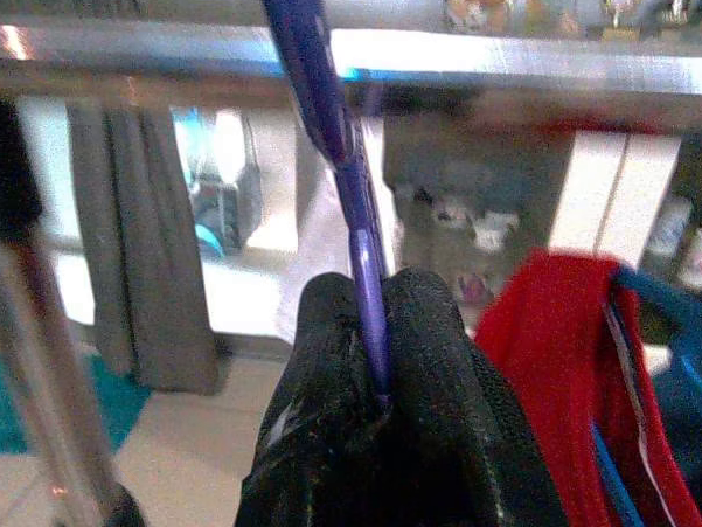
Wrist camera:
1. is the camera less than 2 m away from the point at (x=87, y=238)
Yep
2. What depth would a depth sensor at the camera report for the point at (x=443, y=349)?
0.066 m
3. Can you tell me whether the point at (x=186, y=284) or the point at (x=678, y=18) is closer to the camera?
The point at (x=678, y=18)
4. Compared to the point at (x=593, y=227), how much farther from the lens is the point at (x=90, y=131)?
0.176 m
